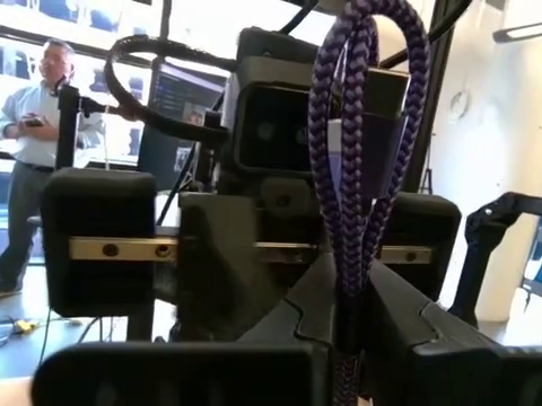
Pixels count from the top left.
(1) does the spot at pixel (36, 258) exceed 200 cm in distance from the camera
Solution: yes
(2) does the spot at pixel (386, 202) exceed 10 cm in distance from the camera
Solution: no
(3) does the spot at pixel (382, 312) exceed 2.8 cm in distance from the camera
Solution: yes
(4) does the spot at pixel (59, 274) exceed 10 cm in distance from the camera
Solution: yes
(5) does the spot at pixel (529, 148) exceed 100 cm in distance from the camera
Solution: yes
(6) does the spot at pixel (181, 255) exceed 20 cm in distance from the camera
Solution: no
